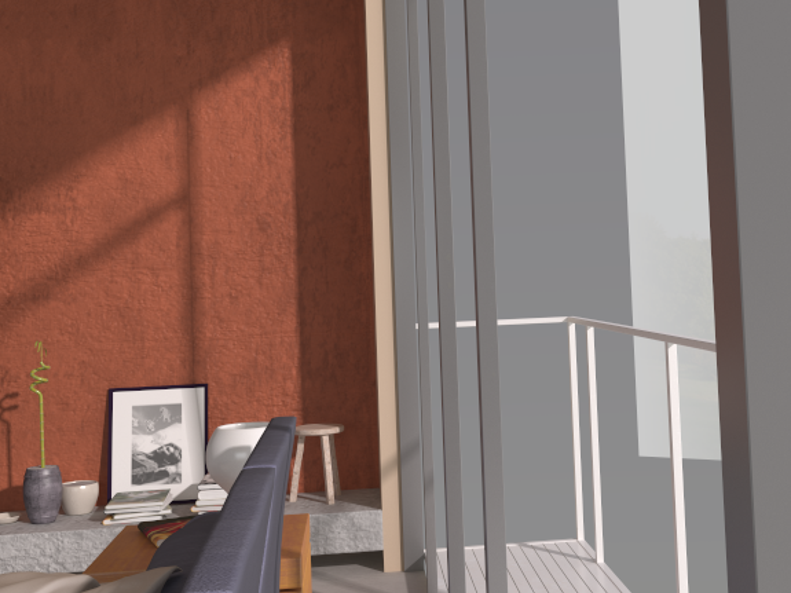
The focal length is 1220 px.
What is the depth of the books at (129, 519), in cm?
547.8
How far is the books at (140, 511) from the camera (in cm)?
548.9
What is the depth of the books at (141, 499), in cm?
548.3
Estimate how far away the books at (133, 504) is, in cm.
547.7
